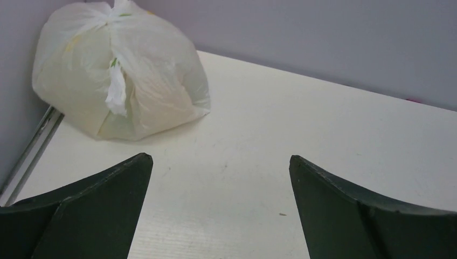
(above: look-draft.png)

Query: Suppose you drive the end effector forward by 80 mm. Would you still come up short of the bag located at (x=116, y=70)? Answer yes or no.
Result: yes
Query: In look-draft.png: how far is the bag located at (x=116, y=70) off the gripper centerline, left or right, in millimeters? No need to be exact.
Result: 142 left
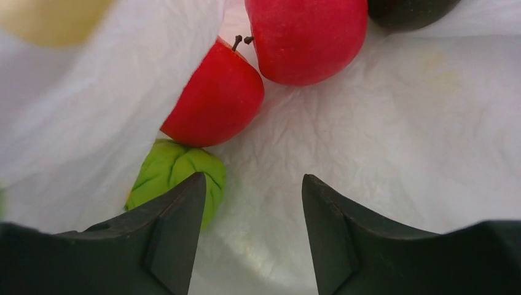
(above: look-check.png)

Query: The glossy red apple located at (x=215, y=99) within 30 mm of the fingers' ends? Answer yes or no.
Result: no
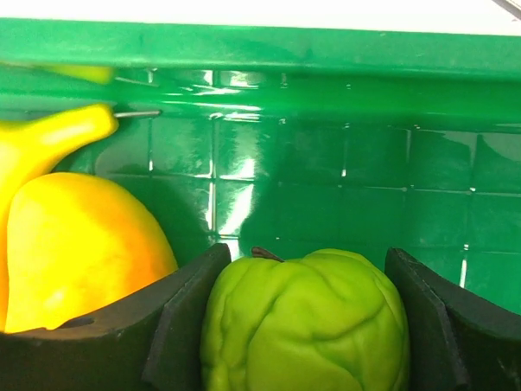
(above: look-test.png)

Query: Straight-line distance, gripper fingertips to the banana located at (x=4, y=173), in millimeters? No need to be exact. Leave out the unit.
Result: 117
